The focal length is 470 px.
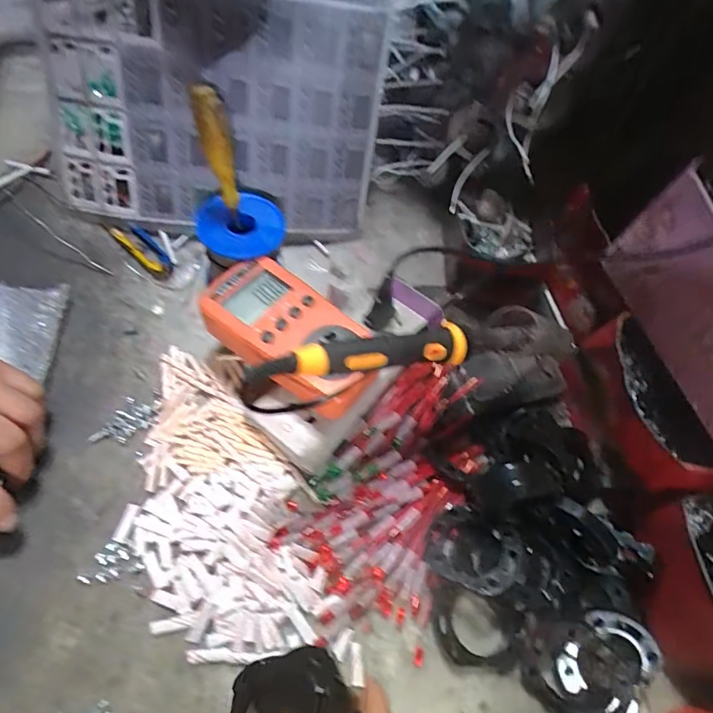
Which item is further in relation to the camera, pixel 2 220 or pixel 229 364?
pixel 2 220

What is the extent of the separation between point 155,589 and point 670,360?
0.353m

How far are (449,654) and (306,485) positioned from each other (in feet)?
0.445

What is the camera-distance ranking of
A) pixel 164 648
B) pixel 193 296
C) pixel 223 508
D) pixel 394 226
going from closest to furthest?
1. pixel 164 648
2. pixel 223 508
3. pixel 193 296
4. pixel 394 226

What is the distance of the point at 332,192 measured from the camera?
40.7 centimetres

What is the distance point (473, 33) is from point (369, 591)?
1.363 ft

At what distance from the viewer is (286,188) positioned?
15.67 inches

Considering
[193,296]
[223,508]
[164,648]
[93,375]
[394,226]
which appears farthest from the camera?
[394,226]

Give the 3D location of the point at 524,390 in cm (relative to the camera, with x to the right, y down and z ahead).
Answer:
(13.7, 2.8, 38.1)

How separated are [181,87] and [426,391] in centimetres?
29.1

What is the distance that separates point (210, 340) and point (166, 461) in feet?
0.328

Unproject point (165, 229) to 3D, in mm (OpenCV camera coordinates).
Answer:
(-167, -111, 406)

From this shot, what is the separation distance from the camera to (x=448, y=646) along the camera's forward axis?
0.927 ft

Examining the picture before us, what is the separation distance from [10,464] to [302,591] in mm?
188

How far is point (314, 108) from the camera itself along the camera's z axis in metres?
0.357

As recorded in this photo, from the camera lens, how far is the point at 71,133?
37.6 centimetres

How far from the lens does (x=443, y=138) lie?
0.441 meters

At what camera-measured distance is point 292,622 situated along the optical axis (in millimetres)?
281

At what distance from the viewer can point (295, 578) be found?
29.1 cm

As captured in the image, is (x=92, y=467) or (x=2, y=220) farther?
(x=2, y=220)

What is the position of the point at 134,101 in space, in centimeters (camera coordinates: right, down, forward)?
(-16.6, -19.1, 34.9)

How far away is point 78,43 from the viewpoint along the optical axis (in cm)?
33.7

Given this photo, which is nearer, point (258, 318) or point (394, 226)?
point (258, 318)
